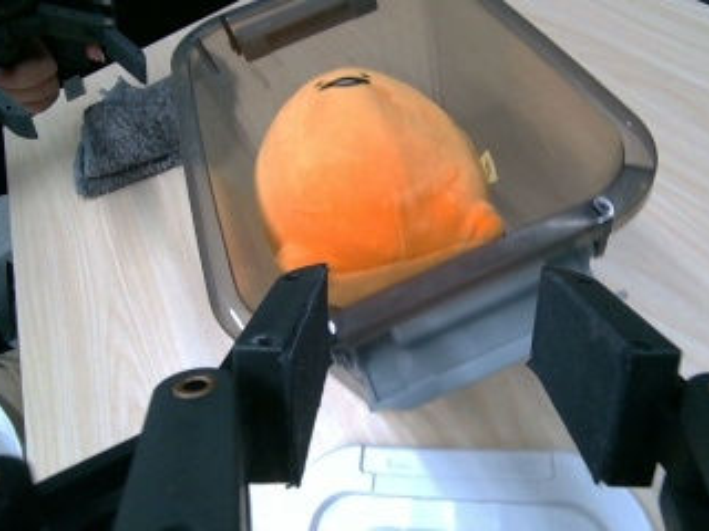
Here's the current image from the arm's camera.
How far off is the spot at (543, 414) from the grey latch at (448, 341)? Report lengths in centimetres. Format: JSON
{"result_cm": 11.3}
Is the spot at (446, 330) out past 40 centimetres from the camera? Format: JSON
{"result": false}
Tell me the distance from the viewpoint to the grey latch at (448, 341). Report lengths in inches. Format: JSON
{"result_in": 6.3}
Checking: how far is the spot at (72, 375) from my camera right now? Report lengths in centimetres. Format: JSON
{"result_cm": 33.4}
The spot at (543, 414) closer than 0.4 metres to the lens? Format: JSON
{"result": true}
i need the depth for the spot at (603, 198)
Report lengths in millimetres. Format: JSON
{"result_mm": 150}
